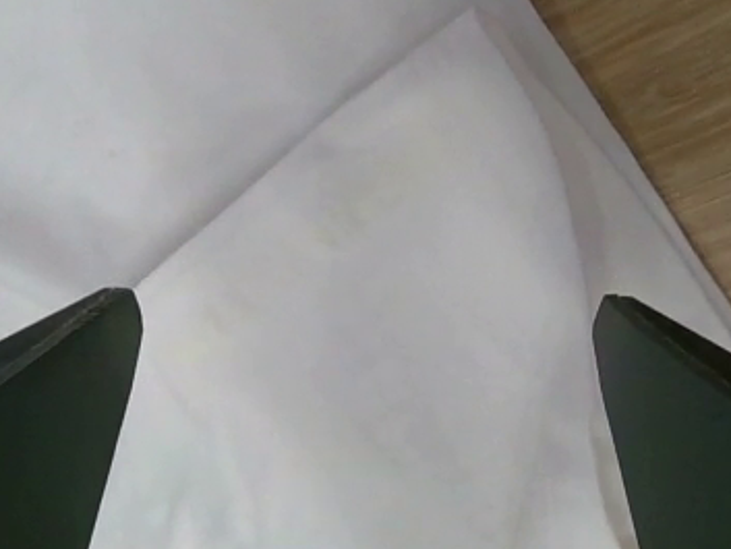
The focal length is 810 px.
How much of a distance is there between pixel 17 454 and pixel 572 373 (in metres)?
0.145

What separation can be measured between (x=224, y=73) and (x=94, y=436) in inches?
4.57

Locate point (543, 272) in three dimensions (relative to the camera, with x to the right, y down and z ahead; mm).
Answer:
(44, -1, 201)

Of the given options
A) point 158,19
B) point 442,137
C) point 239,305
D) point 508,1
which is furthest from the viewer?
point 239,305

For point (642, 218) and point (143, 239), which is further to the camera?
point (143, 239)

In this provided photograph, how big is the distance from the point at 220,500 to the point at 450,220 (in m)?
0.151

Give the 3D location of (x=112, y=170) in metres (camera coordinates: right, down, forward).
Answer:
(-0.078, -0.032, 0.248)

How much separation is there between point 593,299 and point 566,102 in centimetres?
5.0

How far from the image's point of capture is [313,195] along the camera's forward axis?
220 mm

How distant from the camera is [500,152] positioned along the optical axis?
0.627 feet

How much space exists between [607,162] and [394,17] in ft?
0.196

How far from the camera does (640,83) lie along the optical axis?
0.559 feet

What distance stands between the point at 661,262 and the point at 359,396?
0.329ft

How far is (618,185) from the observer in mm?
183

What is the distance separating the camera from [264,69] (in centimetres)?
20.9

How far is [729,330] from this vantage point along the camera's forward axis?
18.6 centimetres

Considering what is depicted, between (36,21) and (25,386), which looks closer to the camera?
(25,386)

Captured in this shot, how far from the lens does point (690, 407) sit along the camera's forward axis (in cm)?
10.5

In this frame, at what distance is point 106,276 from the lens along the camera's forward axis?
0.271 m

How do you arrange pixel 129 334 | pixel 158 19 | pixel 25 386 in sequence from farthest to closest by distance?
pixel 158 19 > pixel 129 334 > pixel 25 386

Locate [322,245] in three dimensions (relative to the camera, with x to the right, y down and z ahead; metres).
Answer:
(-0.012, -0.008, 0.227)

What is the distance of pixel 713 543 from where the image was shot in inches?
3.92

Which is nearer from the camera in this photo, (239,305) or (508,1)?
(508,1)
